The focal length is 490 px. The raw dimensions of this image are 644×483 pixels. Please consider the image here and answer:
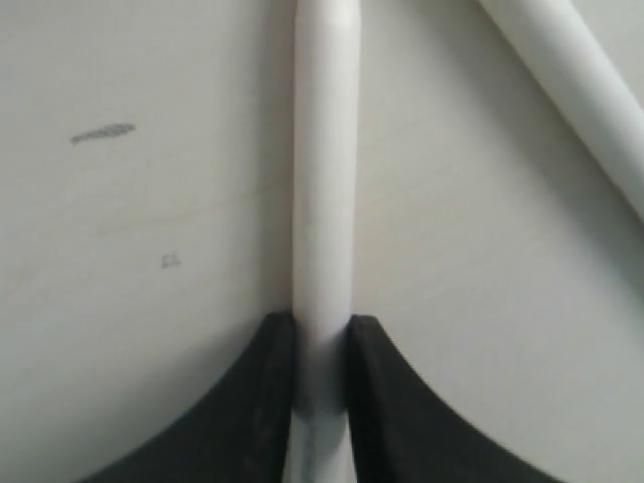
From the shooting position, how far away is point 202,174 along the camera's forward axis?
112 mm

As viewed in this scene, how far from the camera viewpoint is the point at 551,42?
0.360 ft

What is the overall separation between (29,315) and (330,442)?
74 millimetres

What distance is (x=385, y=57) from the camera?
0.364ft

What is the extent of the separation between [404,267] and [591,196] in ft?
0.162

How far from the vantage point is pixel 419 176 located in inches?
4.61

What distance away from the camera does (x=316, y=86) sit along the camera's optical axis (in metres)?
0.101

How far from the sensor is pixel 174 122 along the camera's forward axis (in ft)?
0.357

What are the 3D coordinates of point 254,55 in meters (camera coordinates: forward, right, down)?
(0.107, -0.014, -0.035)

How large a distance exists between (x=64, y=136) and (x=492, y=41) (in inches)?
3.80

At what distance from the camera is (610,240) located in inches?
4.99

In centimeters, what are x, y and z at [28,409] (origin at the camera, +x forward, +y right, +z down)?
(12.0, -7.0, 4.5)

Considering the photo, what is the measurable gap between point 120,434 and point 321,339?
0.192 feet

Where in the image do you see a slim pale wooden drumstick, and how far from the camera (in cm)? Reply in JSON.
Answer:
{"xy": [324, 181], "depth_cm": 10.4}

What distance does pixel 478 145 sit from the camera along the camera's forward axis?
4.63 inches
